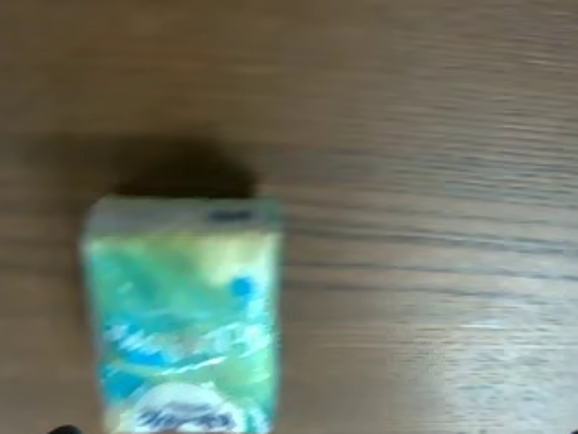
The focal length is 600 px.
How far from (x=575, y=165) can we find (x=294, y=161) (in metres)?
0.093

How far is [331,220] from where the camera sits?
0.634ft

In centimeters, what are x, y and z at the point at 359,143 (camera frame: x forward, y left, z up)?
(18.3, -2.2, 2.2)

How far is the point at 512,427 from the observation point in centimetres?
24.3

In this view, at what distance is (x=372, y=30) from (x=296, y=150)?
0.041m

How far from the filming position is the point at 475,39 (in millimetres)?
172

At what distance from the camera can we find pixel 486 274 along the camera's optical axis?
0.208 meters

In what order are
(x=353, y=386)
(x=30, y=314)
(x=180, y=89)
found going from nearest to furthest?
(x=180, y=89) < (x=30, y=314) < (x=353, y=386)

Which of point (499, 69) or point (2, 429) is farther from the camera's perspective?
point (2, 429)

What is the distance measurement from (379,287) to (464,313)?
0.116 feet

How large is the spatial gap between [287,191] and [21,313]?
0.095 m

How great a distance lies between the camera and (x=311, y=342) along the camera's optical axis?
214 millimetres

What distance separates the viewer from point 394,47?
17.1cm

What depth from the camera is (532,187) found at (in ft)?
0.638

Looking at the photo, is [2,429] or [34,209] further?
[2,429]

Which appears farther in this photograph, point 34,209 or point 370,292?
point 370,292

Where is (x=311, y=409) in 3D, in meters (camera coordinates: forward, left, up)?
(0.228, -0.009, -0.074)

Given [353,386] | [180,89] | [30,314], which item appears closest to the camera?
[180,89]

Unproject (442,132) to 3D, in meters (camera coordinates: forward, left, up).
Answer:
(0.183, -0.047, 0.026)

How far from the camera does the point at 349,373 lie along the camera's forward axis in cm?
22.2

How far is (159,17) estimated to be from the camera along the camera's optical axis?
163 mm

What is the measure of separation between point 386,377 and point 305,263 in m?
0.061

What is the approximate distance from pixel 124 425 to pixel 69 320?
0.042m
